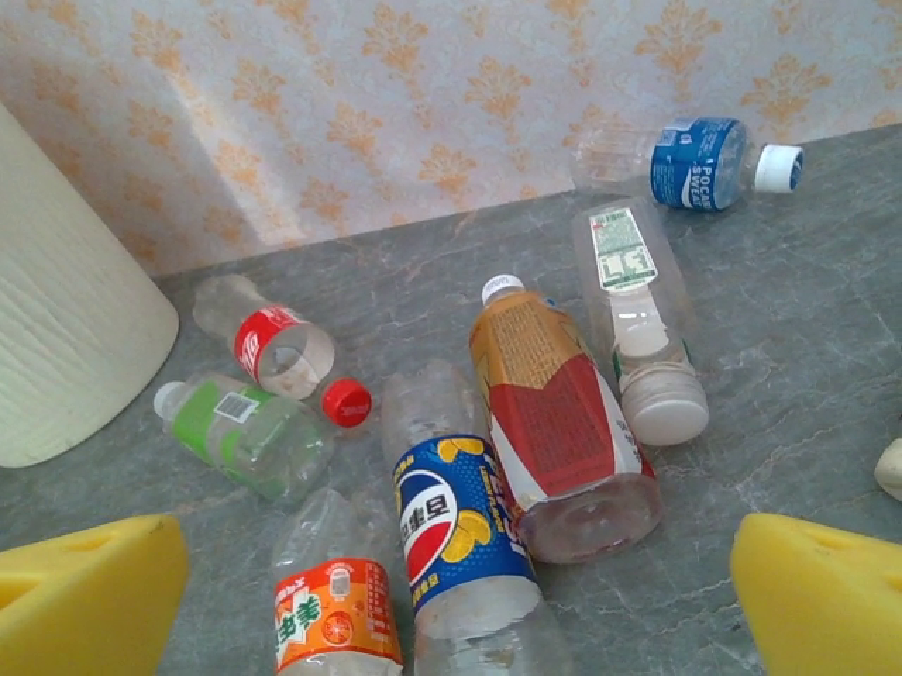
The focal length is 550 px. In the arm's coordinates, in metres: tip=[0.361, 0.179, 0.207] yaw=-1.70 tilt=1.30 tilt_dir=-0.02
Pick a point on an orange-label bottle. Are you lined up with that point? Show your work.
Orange-label bottle: pixel (336, 620)
Where the gripper would land if it went straight down: below the picture
Gap right in the picture ≈ -0.109 m
Gap up in the picture ≈ 0.044 m
Picture right, in the arm's axes = (cos(yaw), sin(yaw)) = (cos(-1.70), sin(-1.70)) = (-0.129, -0.992)
Picture up, in the arm's axes = (-sin(yaw), cos(yaw)) = (0.992, -0.129)
Move = gap right · picture right + gap up · picture up = -0.109 · (-0.129, -0.992) + 0.044 · (0.992, -0.129) = (0.058, 0.102) m
Goal = tip + move = (0.361, 0.179) + (0.058, 0.102) = (0.419, 0.281) m
Distance to move = √(0.058² + 0.102²) = 0.117 m
Lined up (within 0.02 m)? 0.117 ≥ 0.02, so no
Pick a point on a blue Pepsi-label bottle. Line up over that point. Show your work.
Blue Pepsi-label bottle: pixel (458, 528)
Where the gripper would land if it went straight down: below the picture
Gap right in the picture ≈ -0.050 m
Gap up in the picture ≈ 0.074 m
Picture right, in the arm's axes = (cos(yaw), sin(yaw)) = (cos(-1.70), sin(-1.70)) = (-0.129, -0.992)
Picture up, in the arm's axes = (-sin(yaw), cos(yaw)) = (0.992, -0.129)
Move = gap right · picture right + gap up · picture up = -0.050 · (-0.129, -0.992) + 0.074 · (0.992, -0.129) = (0.080, 0.040) m
Goal = tip + move = (0.361, 0.179) + (0.080, 0.040) = (0.441, 0.219) m
Distance to move = √(0.080² + 0.040²) = 0.089 m
Already lined up (within 0.02 m)? 0.089 ≥ 0.02, so no
